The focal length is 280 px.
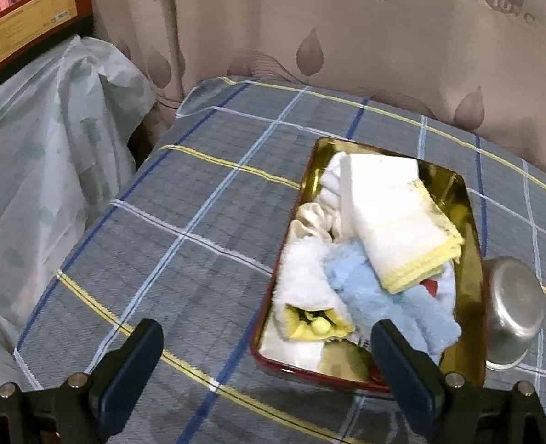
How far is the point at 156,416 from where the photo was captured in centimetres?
16.6

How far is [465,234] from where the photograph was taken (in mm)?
235

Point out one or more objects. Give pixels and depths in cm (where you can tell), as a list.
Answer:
- steel bowl (510, 305)
- curtain (362, 14): 33.3 cm
- light blue towel (385, 295): 17.8 cm

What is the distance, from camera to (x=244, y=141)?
36.8 centimetres

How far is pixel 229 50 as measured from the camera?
455mm

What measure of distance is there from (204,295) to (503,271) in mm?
283

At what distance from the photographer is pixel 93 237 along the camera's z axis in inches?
10.61

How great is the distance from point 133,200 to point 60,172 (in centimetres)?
39.5

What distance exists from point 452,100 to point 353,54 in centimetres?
18.1

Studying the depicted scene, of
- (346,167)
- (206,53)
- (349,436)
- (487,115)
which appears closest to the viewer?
(349,436)

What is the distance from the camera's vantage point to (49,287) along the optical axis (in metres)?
0.229

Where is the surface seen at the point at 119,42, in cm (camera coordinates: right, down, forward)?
(-38.0, -46.0, 52.7)

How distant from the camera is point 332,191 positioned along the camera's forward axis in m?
0.257

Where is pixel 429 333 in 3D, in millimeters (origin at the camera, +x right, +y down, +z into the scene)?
(103, 71, 154)

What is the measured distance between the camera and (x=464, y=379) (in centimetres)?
6.3

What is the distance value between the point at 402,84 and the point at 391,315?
390 millimetres

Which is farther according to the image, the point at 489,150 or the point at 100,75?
the point at 100,75

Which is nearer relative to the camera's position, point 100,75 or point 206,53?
point 206,53
